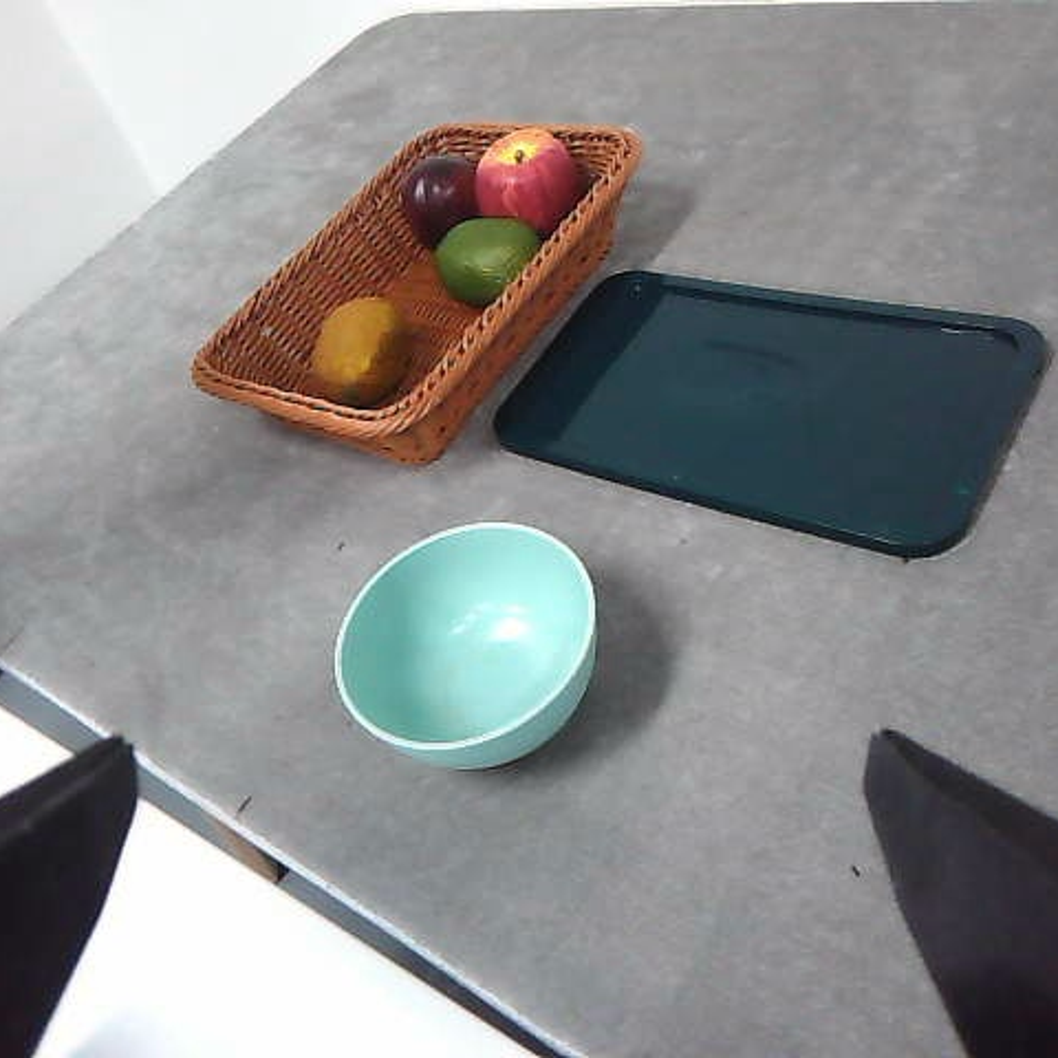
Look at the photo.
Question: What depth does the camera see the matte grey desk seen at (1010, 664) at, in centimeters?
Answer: Approximately 41cm

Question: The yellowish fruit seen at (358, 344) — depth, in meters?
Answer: Approximately 0.60m

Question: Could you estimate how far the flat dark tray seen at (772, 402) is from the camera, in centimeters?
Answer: Approximately 54cm

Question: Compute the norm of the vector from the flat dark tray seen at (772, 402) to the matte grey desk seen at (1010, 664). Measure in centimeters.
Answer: Approximately 19cm

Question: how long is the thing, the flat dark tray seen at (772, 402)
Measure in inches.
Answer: Approximately 11in

